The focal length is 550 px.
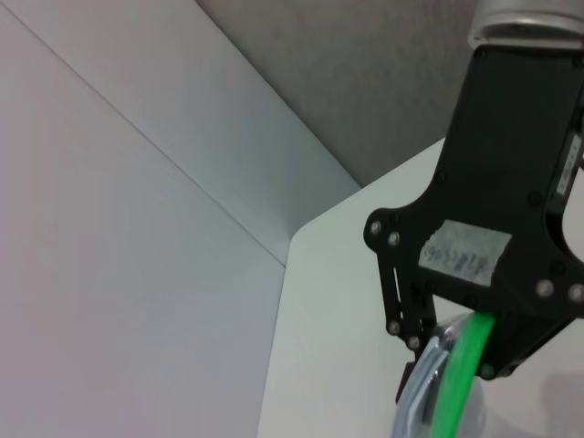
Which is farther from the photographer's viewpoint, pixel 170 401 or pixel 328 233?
pixel 328 233

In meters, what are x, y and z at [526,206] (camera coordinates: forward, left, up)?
(0.169, -0.073, 0.004)

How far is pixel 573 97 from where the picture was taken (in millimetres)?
164

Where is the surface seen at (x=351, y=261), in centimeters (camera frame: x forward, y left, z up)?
(62.1, -7.4, -4.5)

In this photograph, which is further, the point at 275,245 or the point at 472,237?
the point at 275,245

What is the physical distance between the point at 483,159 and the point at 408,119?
83.3 centimetres

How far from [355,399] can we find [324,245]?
9.91 inches

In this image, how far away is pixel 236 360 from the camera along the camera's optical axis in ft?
1.863

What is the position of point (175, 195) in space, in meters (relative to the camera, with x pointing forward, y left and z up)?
(0.620, 0.123, 0.029)

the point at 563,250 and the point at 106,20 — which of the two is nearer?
the point at 563,250

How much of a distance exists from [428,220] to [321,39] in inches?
30.71

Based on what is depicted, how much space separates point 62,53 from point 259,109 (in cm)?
36.8

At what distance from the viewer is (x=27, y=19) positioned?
570mm

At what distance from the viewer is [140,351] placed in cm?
47.9

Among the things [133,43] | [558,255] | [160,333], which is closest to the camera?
[558,255]

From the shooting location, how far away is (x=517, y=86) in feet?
0.566

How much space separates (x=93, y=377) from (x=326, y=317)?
0.802 feet

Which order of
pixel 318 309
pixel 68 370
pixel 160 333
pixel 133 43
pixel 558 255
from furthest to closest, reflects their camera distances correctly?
1. pixel 133 43
2. pixel 318 309
3. pixel 160 333
4. pixel 68 370
5. pixel 558 255

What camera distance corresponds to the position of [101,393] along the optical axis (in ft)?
1.416

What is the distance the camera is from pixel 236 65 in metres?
0.914

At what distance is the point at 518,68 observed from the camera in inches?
6.78

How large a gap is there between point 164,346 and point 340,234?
0.268m

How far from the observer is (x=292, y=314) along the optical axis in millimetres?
637
